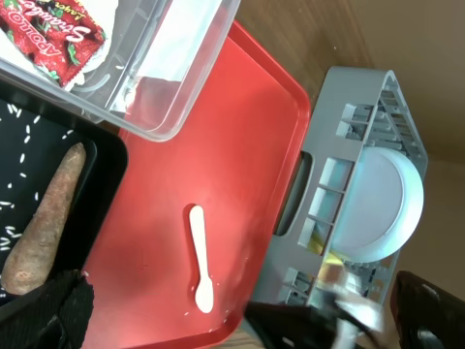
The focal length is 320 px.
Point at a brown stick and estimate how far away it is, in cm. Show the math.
Position in the image: (29, 263)
Edges: (14, 294), (84, 152)
Size in the image = sqrt((84 - 14)^2 + (294 - 152)^2) = 158 px
Real size ≈ 12.0 cm
Depth = focal length * real size / size in the image = 320 * 12.0 / 158 = 24.3 cm
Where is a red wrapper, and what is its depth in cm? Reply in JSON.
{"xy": [50, 28], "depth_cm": 21.5}
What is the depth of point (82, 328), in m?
0.092
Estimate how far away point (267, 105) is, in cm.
44.7
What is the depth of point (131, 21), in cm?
27.7
